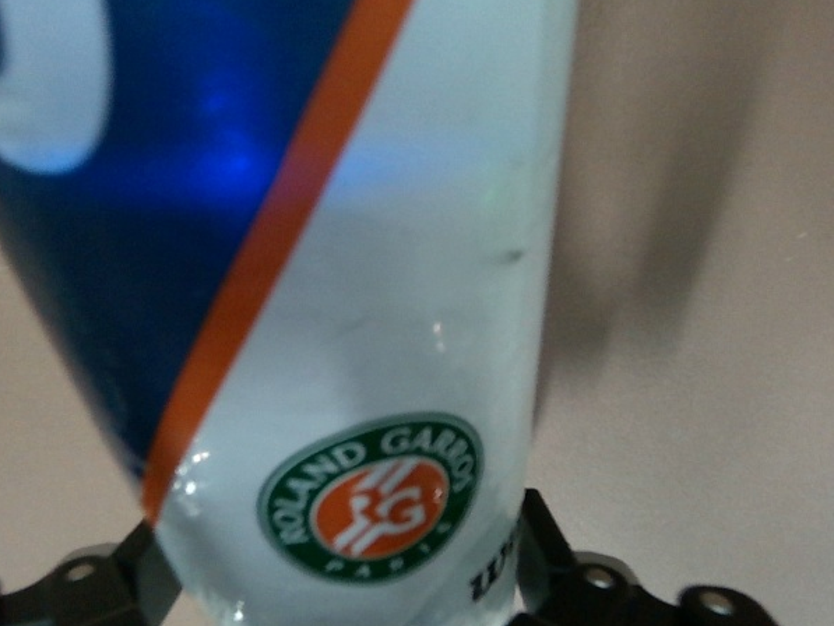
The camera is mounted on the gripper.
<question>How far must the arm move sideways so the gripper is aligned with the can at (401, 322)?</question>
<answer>0.012 metres to the right</answer>
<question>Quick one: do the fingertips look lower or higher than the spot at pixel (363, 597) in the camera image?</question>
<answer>higher</answer>
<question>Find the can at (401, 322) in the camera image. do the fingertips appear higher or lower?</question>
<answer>lower</answer>
